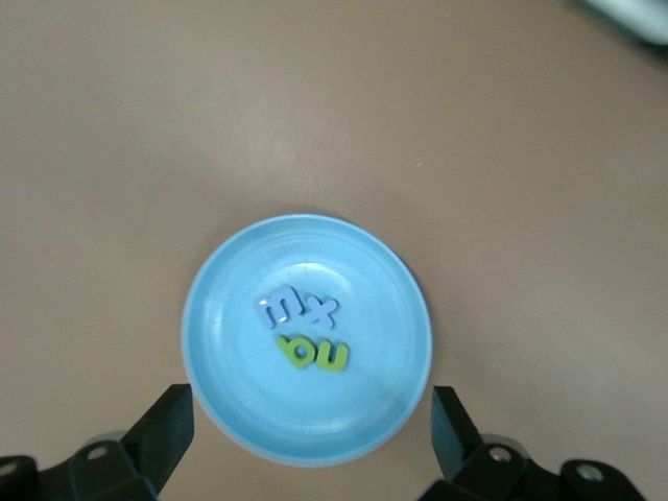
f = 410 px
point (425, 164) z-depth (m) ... 0.34
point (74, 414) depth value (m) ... 0.38
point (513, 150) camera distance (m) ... 0.33
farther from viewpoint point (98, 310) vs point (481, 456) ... point (98, 310)
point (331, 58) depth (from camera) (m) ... 0.34
